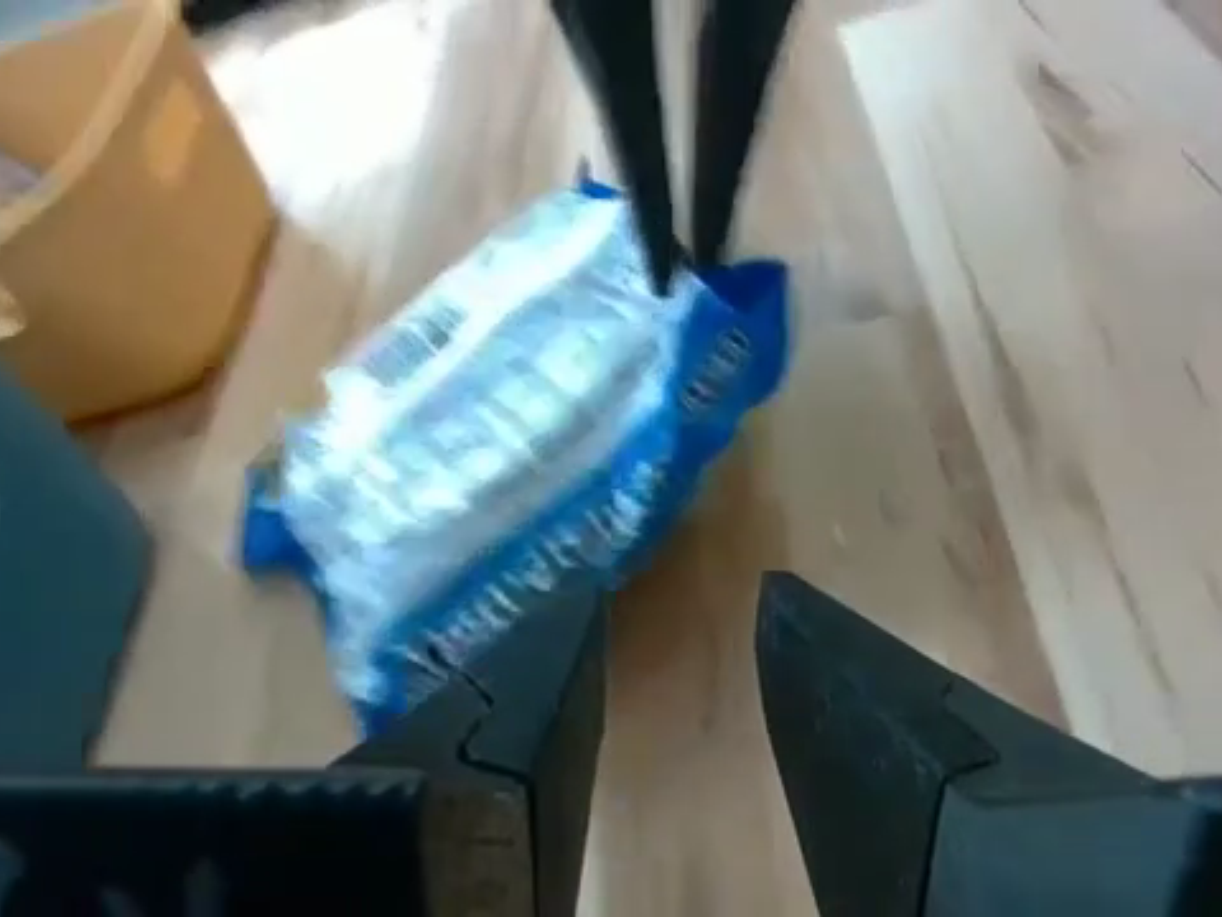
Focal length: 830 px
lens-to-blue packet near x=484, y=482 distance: 16.2 cm
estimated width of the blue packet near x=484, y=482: 10.6 cm
